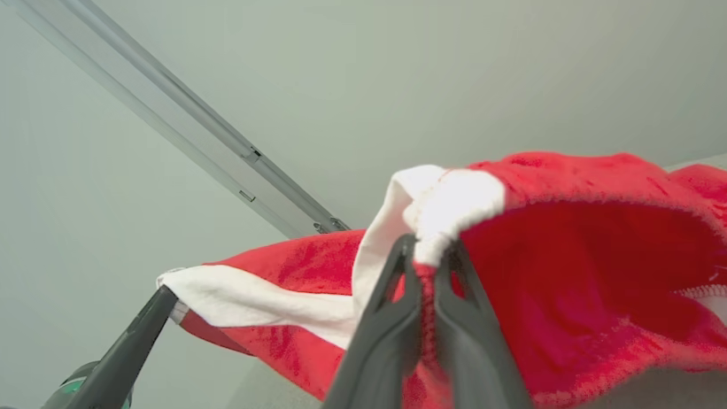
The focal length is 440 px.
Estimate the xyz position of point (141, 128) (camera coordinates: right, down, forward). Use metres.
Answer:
(-0.444, -0.152, 0.939)

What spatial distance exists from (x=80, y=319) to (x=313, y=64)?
0.593m

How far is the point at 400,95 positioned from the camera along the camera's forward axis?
0.695 m

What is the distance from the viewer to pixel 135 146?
3.023 ft

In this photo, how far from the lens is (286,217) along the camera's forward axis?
3.611 feet

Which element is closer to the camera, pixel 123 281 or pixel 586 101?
pixel 586 101

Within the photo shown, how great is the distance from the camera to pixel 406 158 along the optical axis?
0.791 m

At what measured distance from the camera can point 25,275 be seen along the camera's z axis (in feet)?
2.530

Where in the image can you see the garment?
[643,273]

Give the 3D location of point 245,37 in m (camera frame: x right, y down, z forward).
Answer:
(-0.196, -0.282, 0.772)

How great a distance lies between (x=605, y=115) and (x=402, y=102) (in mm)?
302

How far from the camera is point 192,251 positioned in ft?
3.096

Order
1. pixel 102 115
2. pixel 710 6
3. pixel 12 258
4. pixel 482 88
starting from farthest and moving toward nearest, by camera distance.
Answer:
pixel 102 115 > pixel 12 258 > pixel 482 88 > pixel 710 6

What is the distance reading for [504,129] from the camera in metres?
0.641

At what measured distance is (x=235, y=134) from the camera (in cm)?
99.2

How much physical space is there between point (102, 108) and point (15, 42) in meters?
0.172

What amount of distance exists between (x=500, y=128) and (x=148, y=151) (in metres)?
0.700

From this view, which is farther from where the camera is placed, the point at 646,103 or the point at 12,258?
the point at 12,258
